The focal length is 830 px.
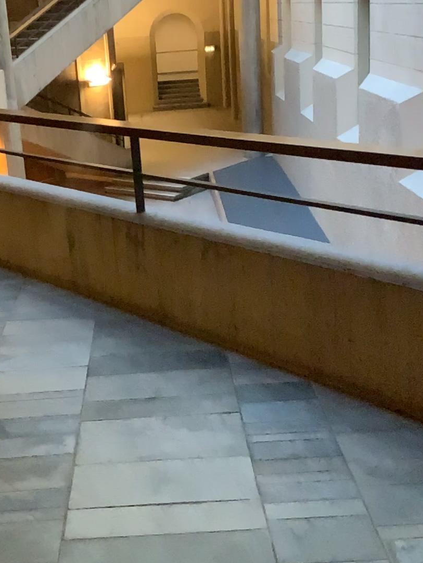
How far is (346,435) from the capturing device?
2.96 metres

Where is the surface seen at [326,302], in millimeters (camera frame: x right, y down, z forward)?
(446, 81, 3284)

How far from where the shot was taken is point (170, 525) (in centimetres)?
249

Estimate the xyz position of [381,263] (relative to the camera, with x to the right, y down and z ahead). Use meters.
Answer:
(0.63, -0.07, 3.13)

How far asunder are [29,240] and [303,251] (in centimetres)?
198

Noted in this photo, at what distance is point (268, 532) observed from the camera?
96.2 inches

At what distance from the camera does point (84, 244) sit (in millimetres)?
4368

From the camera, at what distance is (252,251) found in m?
3.50

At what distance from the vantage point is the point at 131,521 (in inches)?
98.9

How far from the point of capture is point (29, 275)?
187 inches

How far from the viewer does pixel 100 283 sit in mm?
4313

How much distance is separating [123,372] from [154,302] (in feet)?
2.02

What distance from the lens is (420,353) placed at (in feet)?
9.91

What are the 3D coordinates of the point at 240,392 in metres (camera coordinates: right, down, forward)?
(0.11, 0.43, 3.30)
